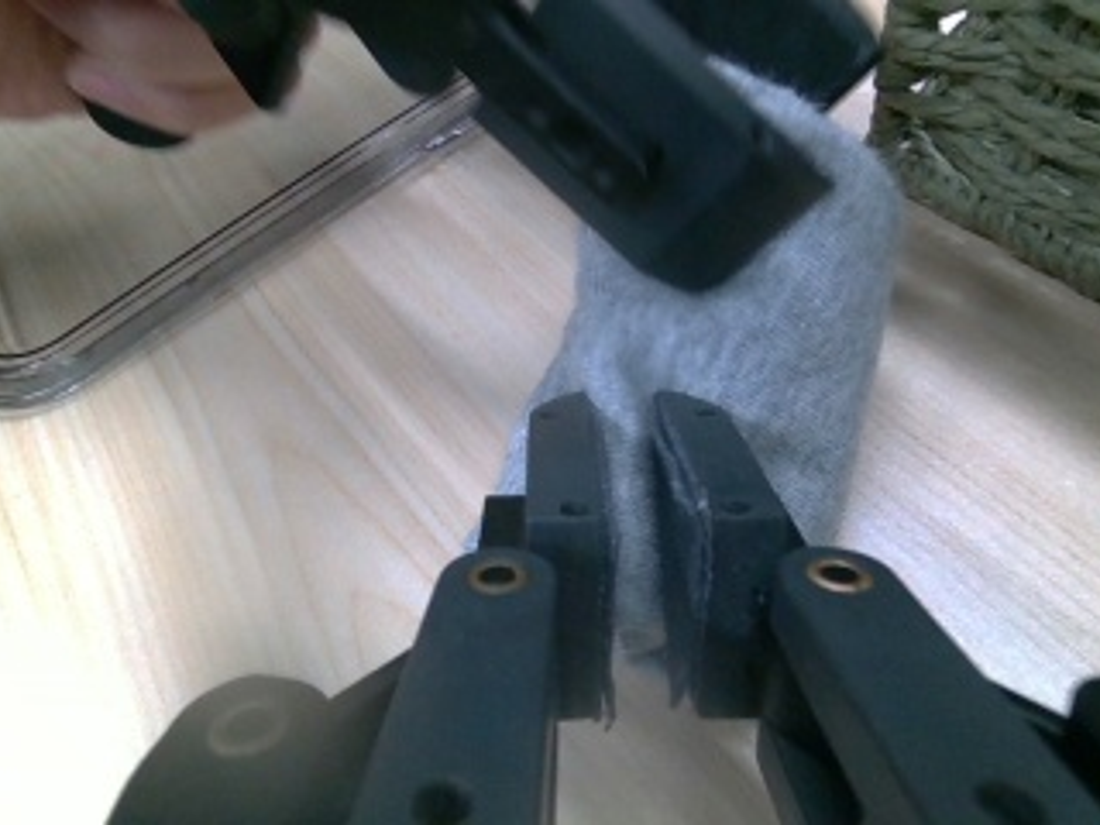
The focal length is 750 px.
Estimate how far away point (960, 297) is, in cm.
13.5
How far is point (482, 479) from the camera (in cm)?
13.9
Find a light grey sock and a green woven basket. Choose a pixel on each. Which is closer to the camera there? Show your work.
Light grey sock: at (761, 345), depth ≈ 9.2 cm
Green woven basket: at (1081, 122), depth ≈ 11.2 cm
Compare the depths: 9.2 < 11.2
Closer to the camera: light grey sock
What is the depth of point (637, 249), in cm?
9.5
